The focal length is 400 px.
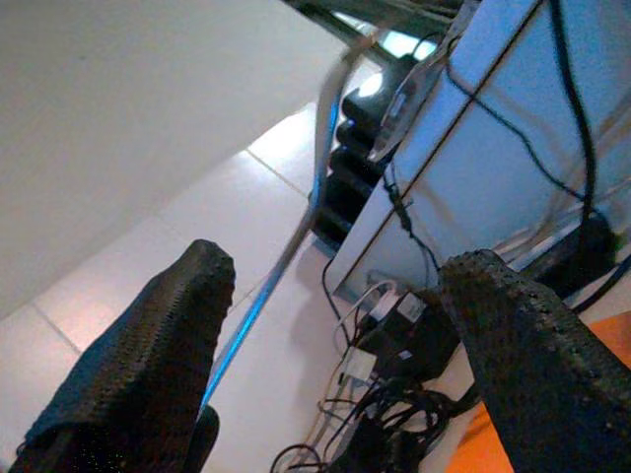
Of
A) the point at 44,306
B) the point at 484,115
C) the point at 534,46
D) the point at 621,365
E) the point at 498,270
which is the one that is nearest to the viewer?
the point at 621,365

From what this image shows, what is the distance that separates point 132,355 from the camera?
6.1 cm

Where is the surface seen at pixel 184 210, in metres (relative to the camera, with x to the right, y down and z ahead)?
(-0.294, -0.044, 0.881)

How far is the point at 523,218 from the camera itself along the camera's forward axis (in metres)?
0.436

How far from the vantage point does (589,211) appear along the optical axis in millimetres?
323

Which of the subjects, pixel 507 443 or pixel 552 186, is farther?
pixel 552 186

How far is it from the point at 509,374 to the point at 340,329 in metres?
0.736

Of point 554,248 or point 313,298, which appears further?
point 313,298

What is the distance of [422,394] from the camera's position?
0.467 meters

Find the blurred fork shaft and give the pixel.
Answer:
(318, 185)

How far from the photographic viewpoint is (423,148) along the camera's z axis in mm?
456

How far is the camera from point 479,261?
90 mm

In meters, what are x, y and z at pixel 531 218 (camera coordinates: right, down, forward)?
(0.238, -0.013, 0.429)

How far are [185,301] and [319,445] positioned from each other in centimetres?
69.4

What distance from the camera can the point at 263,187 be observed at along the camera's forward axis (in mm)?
946

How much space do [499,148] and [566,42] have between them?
14.9 cm

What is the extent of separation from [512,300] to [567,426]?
2.3 centimetres

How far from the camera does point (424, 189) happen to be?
1.642 feet
